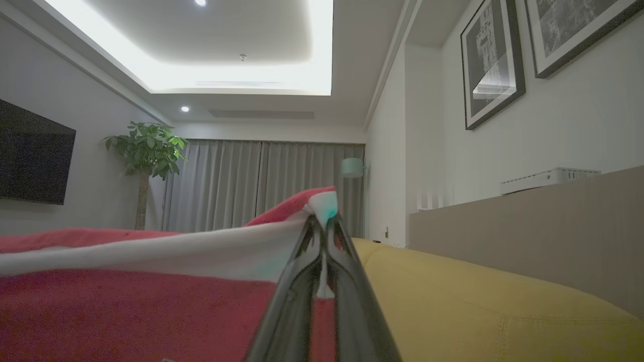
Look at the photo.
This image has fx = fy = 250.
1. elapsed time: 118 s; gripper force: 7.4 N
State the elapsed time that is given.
The elapsed time is 118 s.
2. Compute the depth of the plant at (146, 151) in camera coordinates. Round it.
The estimated depth of the plant at (146, 151) from the camera is 2.8 m.
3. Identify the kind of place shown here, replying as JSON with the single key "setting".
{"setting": "indoor room in a home"}
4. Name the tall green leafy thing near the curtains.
A potted-tree-style houseplant
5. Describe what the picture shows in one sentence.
A gripper holds up part of a red and white cloth beside a yellow padded surface, in a room with grey curtains, a leafy plant, a dark wall screen and framed pictures.
